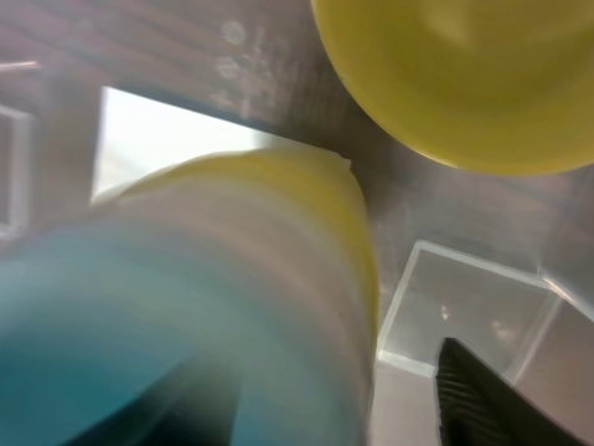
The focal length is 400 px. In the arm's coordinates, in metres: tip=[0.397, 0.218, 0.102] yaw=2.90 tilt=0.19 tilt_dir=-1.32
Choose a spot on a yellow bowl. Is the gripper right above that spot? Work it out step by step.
Yellow bowl: pixel (518, 87)
Spot straight below the gripper: (355, 241)
Error right in the image ≈ 0.063 m
Error up in the image ≈ 0.069 m
Image right, in the arm's axes = (cos(yaw), sin(yaw)) = (cos(2.90), sin(2.90)) = (-0.971, 0.239)
Image up, in the arm's axes = (-sin(yaw), cos(yaw)) = (-0.239, -0.971)
Move = error right × image right + error up × image up = 0.063 × (-0.971, 0.239) + 0.069 × (-0.239, -0.971) = (-0.078, -0.052) m
New position = tip + move = (0.397, 0.218) + (-0.078, -0.052) = (0.319, 0.166) m
Length of the move = √((-0.078)² + (-0.052)²) = 0.094 m
Lined up (within 0.02 m)? 0.094 ≥ 0.02, so no
